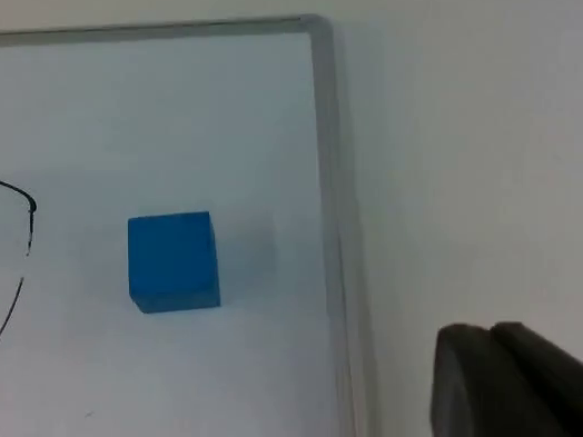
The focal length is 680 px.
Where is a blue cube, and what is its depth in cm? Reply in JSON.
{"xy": [174, 276], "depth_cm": 38.3}
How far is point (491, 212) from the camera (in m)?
0.43
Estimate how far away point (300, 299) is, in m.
0.42
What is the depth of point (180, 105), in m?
0.49
